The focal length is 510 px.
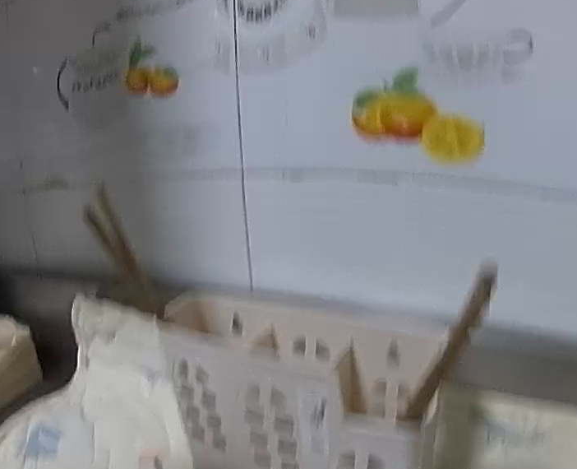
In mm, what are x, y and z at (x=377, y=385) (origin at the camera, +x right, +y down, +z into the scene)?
(60, 101, 325)

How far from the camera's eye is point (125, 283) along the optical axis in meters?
0.52

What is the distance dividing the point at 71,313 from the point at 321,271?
0.32m

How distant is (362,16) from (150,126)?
0.22 m

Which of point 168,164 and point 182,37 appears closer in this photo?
point 182,37

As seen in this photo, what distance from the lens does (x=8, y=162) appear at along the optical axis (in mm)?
581

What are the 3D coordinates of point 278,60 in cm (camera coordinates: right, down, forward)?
(-1.0, -14.2, 39.3)

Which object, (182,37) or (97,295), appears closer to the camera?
(182,37)

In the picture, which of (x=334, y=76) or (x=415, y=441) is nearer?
(x=415, y=441)

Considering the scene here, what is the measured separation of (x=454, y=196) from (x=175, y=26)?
28.3 centimetres

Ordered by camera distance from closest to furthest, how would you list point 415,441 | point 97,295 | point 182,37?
point 415,441, point 182,37, point 97,295

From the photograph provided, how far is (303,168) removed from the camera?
0.41 m

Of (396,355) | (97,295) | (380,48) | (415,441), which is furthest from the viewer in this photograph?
(97,295)

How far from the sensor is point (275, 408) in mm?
297

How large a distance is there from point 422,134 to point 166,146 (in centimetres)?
23.5

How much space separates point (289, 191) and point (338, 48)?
124 mm

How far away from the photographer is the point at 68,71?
1.625 feet

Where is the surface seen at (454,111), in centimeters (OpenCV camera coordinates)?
(11.5, -9.3, 34.3)

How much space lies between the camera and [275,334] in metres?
0.36

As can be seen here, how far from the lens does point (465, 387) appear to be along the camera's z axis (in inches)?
14.24

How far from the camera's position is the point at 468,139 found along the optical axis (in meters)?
0.34

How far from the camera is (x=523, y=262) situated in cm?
34.7

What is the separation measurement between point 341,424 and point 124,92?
37.2 cm
